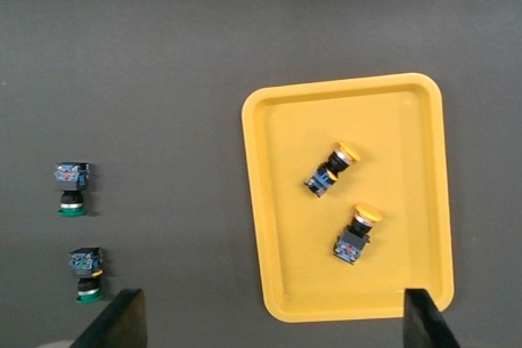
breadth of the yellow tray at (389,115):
26.3 centimeters
